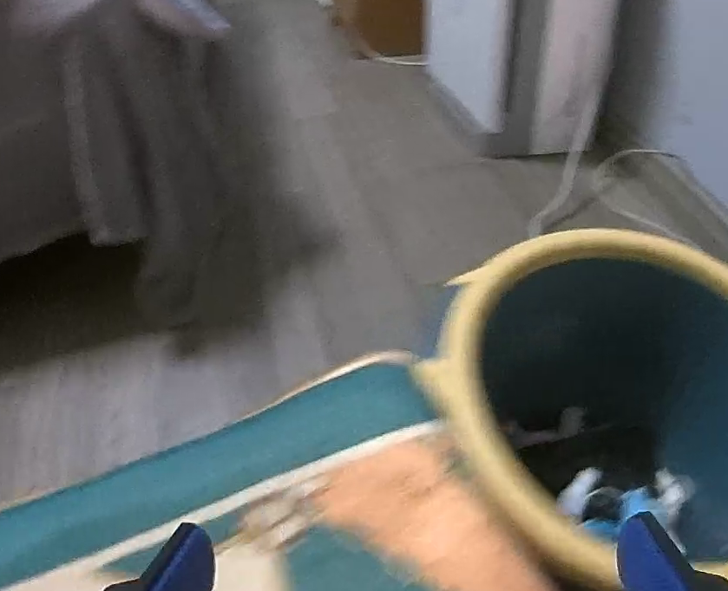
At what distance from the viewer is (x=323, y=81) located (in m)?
1.310

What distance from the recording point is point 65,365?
2.154 feet

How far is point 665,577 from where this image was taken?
0.256 ft

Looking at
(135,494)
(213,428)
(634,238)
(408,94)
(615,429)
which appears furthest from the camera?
(408,94)

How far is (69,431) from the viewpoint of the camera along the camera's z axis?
579 millimetres

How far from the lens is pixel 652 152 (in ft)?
2.818

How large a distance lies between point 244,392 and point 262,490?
364 mm

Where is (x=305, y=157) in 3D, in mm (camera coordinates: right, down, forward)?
(-114, -267, 1003)

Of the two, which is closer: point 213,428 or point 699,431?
point 699,431

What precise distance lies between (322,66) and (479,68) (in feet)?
2.079

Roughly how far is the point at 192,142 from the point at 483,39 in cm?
52.9

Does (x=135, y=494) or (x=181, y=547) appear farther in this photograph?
(x=135, y=494)

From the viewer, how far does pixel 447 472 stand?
0.845 ft

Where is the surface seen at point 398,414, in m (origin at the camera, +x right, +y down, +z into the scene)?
(0.019, 0.064, 0.284)

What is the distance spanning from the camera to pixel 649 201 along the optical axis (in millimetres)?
857

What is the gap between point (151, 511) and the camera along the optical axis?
24.7cm

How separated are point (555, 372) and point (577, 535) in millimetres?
227

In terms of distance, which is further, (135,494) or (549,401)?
(549,401)

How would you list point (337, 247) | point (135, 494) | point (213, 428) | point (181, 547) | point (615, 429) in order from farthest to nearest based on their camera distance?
point (337, 247) > point (213, 428) > point (615, 429) > point (135, 494) > point (181, 547)

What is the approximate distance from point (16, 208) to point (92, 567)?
1.695ft

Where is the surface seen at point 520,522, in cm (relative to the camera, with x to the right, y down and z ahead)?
(6.8, 9.9, 21.2)

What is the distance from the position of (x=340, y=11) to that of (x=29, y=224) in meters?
1.252

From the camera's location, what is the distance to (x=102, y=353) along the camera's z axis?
26.28 inches
